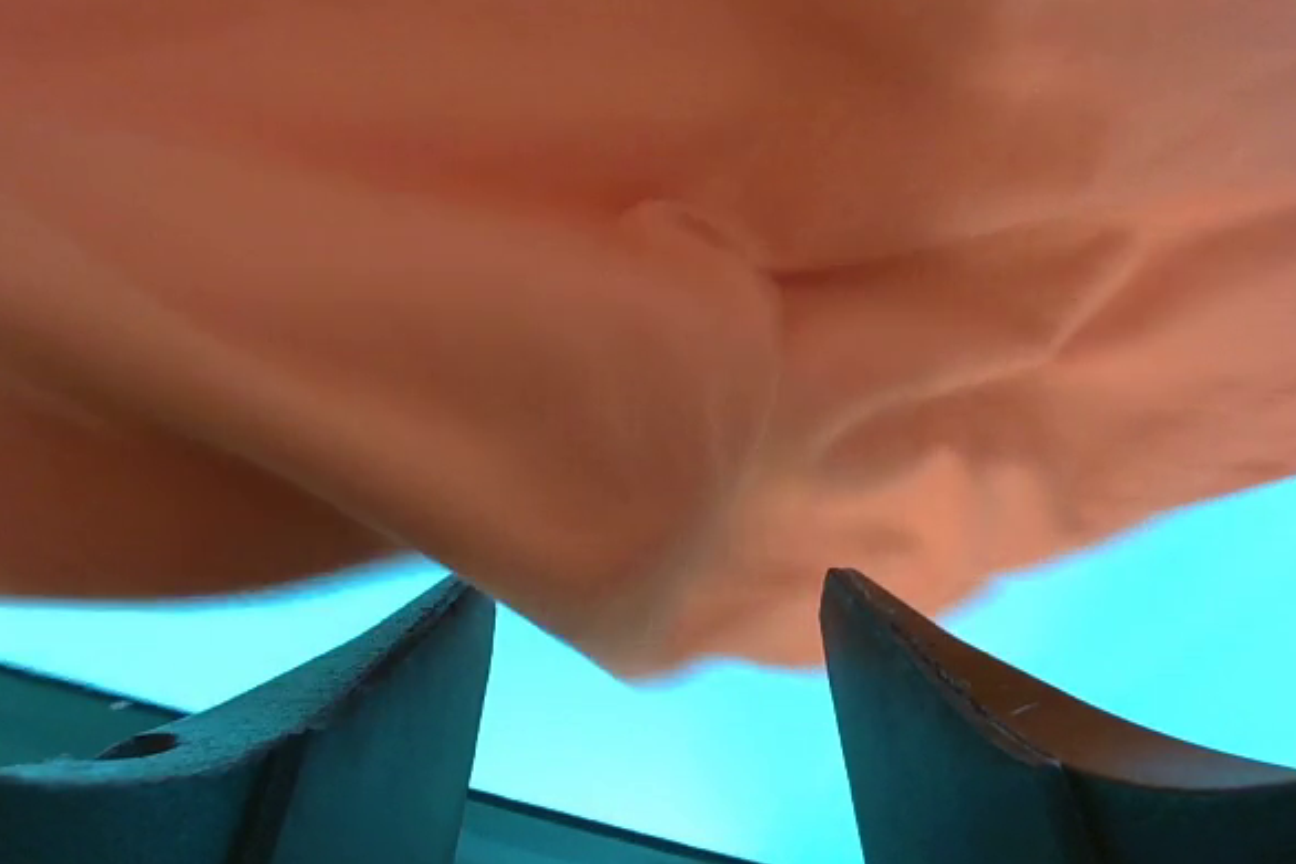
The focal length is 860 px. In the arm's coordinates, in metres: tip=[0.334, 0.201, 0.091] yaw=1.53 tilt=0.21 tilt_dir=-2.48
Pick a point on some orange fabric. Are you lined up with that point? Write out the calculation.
Orange fabric: at (644, 286)
Spot straight below the gripper: (685, 334)
Error right in the picture ≈ -0.007 m
Error up in the picture ≈ 0.022 m
Picture right, in the arm's axes = (cos(yaw), sin(yaw)) = (cos(1.53), sin(1.53)) = (0.041, 0.999)
Picture up, in the arm's axes = (-sin(yaw), cos(yaw)) = (-0.999, 0.041)
Move = error right × picture right + error up × picture up = -0.007 × (0.041, 0.999) + 0.022 × (-0.999, 0.041) = (-0.022, -0.006) m
New position = tip + move = (0.334, 0.201) + (-0.022, -0.006) = (0.312, 0.195) m
Distance to move = √((-0.022)² + (-0.006)²) = 0.023 m
Lined up (within 0.02 m)? 0.023 ≥ 0.02, so no
